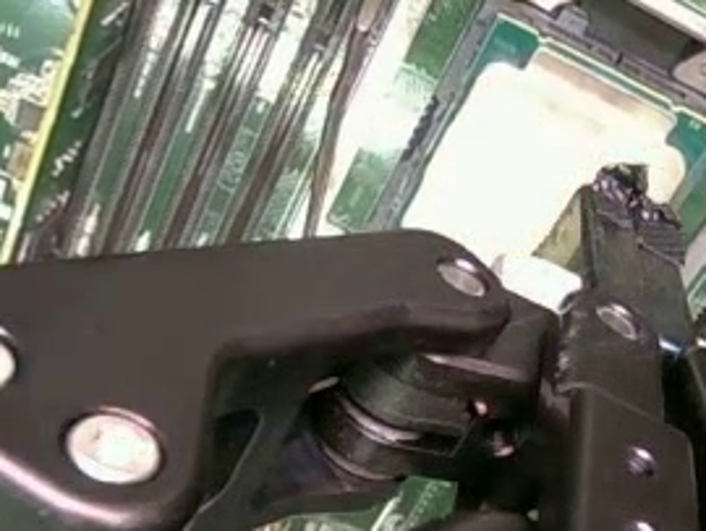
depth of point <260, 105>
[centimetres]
19.2 cm
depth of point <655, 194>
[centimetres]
18.5 cm
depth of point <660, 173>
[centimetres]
18.3 cm
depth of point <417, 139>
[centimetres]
19.2 cm
